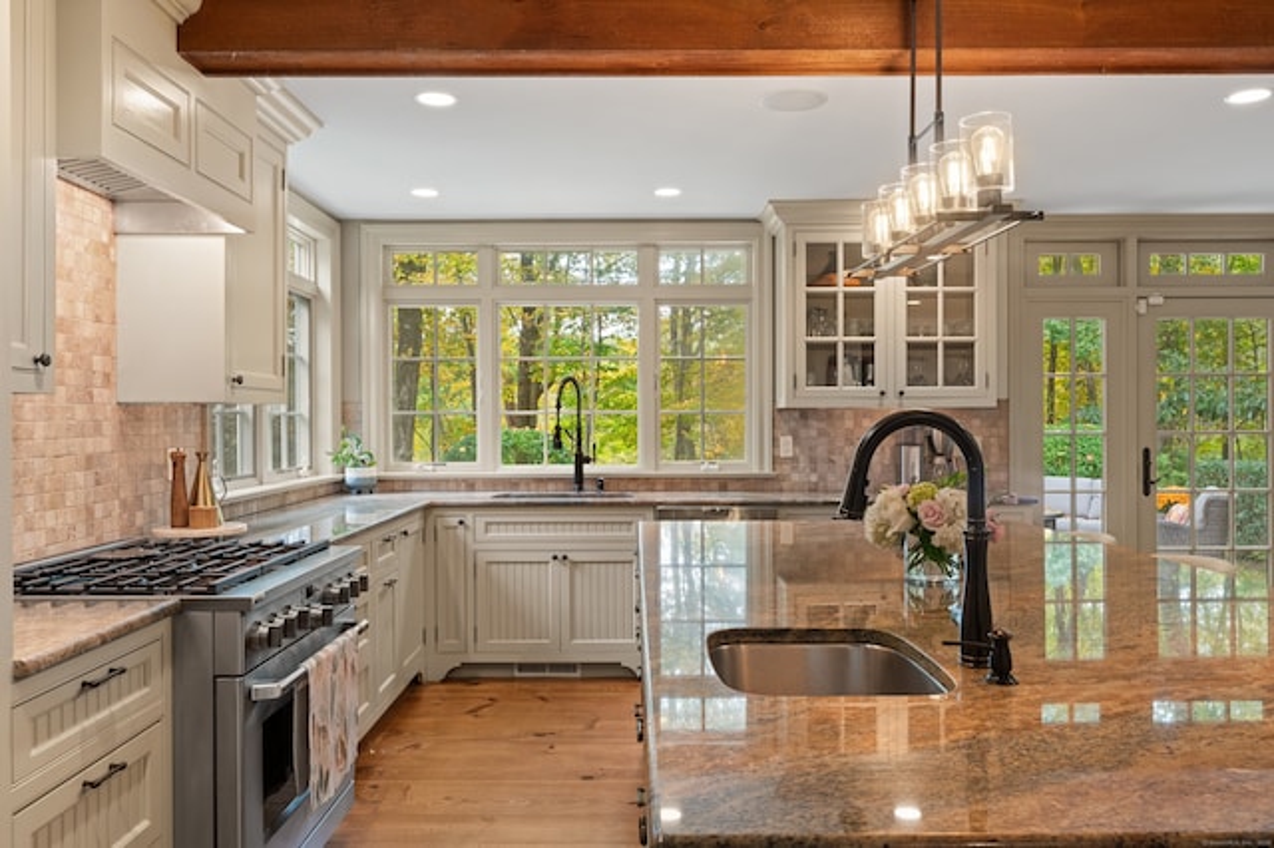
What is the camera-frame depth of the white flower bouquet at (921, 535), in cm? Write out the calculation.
Edge pixels: (863, 524), (967, 524)
True size parallel to the image plane ≈ 23.4 cm
Apparent size = 967 - 863 = 104 px
Focal length ≈ 930 px
Depth = focal length * true size / apparent size = 930 * 23.4 / 104 = 209.2 cm
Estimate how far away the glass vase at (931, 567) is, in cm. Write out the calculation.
Edge pixels: (901, 558), (962, 570)
True size parallel to the image plane ≈ 14.5 cm
Apparent size = sqrt((962 - 901)^2 + (570 - 558)^2) = 62 px
Depth = focal length * true size / apparent size = 930 * 14.5 / 62 = 217.5 cm
